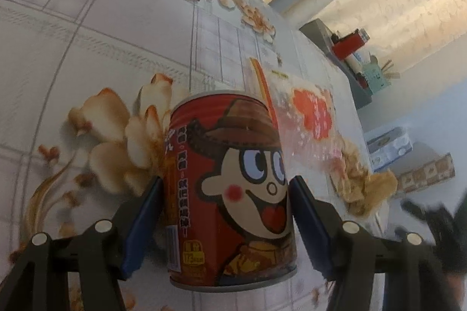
Q: How far away does the red cartoon-face can at [230, 237] sit from the point where this was shot?
(A) 7.8 cm
(B) 24.6 cm
(C) 16.8 cm
(D) 11.5 cm
A: A
Q: Give me the width of the red cartoon-face can at [230, 237], please.
(A) 10.8 cm
(B) 2.7 cm
(C) 5.5 cm
(D) 21.5 cm
A: C
